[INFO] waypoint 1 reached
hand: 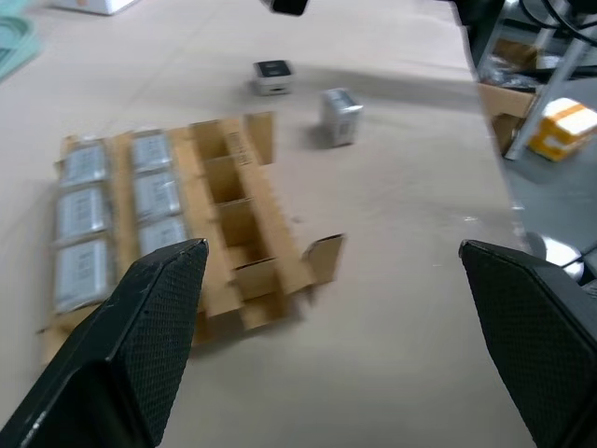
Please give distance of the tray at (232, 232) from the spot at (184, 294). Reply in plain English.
Close to 162 millimetres.
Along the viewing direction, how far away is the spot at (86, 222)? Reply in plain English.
The depth is 213 millimetres.
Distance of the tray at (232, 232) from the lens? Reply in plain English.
245 millimetres, roughly.
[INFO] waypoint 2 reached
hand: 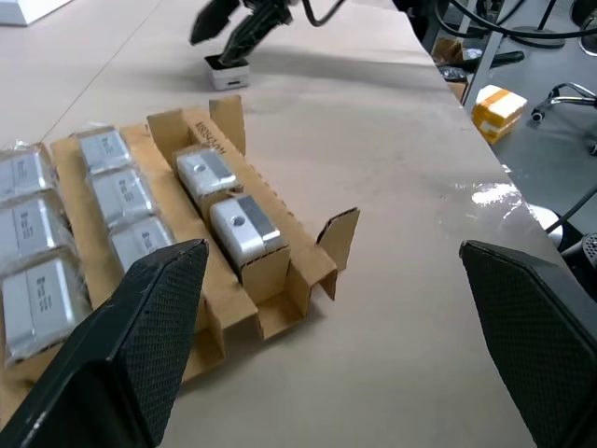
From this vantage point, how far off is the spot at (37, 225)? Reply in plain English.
The spot at (37, 225) sits about 172 millimetres away.
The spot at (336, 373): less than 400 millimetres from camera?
yes
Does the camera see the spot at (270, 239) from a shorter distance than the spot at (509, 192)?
yes
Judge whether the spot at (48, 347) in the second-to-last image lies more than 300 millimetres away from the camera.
no
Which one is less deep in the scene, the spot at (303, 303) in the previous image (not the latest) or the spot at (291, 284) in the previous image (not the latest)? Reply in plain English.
The spot at (291, 284) in the previous image (not the latest) is nearer.
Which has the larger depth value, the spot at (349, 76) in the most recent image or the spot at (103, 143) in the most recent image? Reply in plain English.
I'd go with the spot at (349, 76) in the most recent image.
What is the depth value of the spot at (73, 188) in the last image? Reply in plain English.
Roughly 208 millimetres.
